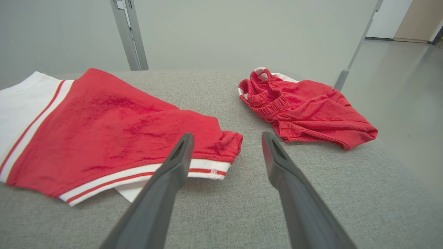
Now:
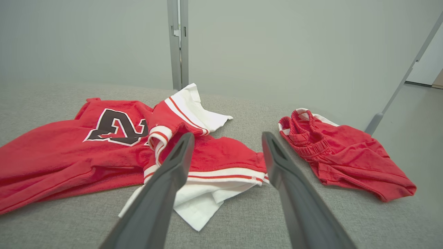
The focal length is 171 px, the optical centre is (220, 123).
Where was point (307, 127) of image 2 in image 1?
[267, 87]
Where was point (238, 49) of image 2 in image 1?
[195, 17]
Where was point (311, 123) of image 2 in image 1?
[270, 82]
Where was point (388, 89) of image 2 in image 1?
[350, 43]
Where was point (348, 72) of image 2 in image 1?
[311, 30]
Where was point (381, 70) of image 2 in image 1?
[342, 25]
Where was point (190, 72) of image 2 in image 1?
[146, 50]
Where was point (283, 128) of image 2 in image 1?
[243, 93]
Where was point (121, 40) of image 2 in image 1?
[58, 23]
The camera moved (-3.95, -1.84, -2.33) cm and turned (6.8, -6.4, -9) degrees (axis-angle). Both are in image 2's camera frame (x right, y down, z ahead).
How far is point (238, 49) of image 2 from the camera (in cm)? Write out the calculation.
In image 1: (195, 17)
Lens distortion: small
With the camera's turn undone = (195, 17) rotated by (-6.8, 6.4, 9) degrees = (229, 43)
Shift in x = 229 − 238 = -9 px, too small to triangulate
Estimated depth ≈ 70.4 cm
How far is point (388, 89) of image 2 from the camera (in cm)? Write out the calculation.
In image 1: (350, 43)
Lens distortion: too large to triangulate
Estimated depth ≈ 73.2 cm
